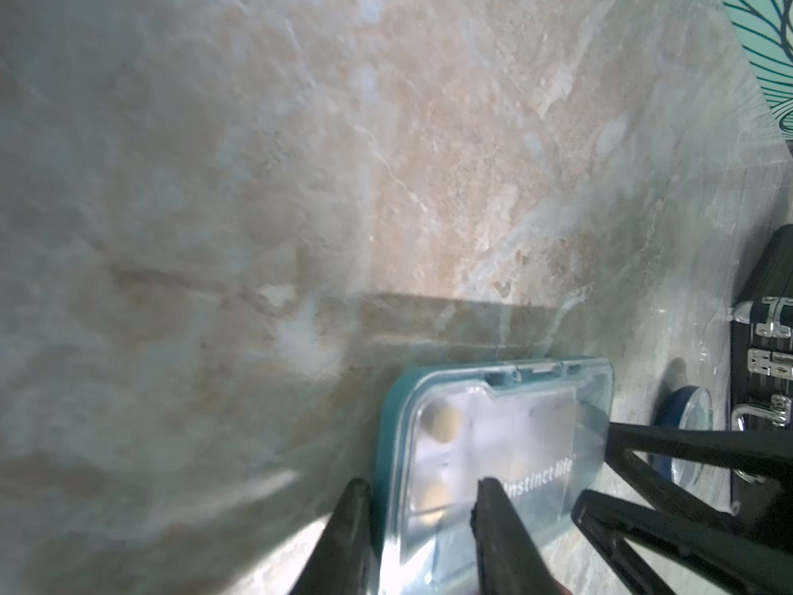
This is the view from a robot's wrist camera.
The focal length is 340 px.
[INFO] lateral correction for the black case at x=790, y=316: right
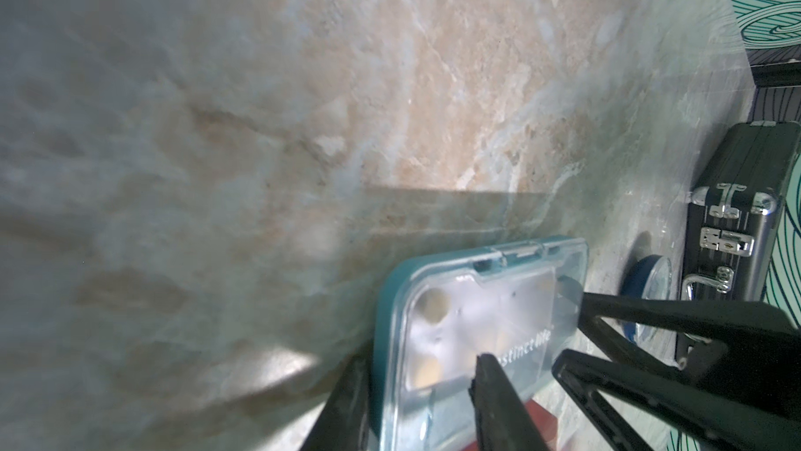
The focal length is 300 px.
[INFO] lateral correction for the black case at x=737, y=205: right
